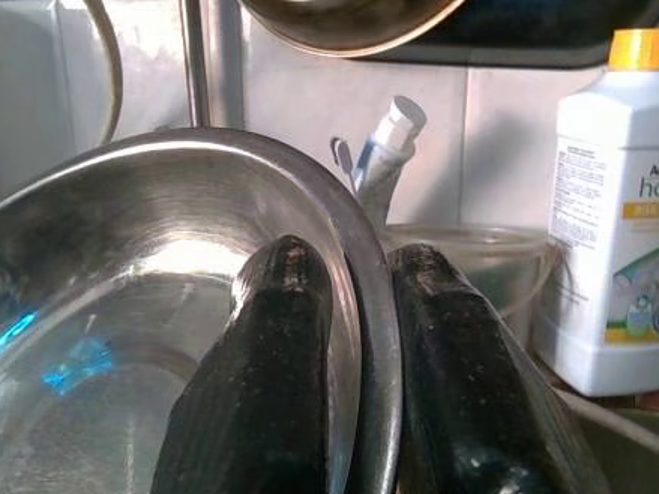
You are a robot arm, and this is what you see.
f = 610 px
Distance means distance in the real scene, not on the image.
The spot at pixel 407,364 and the spot at pixel 572,370 sit about 36.6 centimeters from each other.
The depth of the spot at pixel 327,240 is 11.0 centimeters.
The distance from the camera to the spot at pixel 29,212 is 17.5 centimeters.
The picture puts the spot at pixel 572,370 at a depth of 40.6 centimeters.
